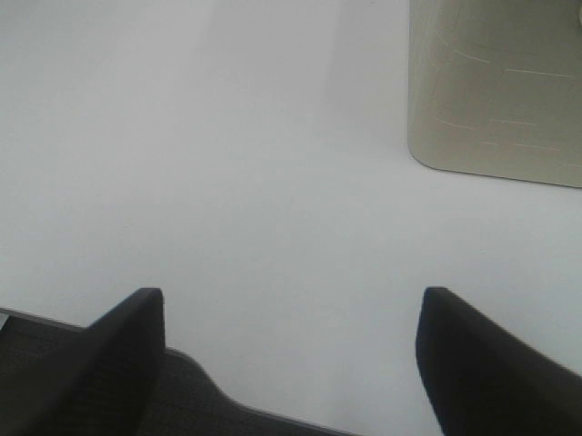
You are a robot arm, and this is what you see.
Input: Of point (73, 397) and the beige basket @ (496, 91), which is a longer way from the camera?
Output: The farther one is the beige basket @ (496, 91).
Input: i need the depth for point (40, 216)
Output: 0.389 m from the camera.
Input: Point (4, 283) — depth?
Output: 0.355 m, roughly.
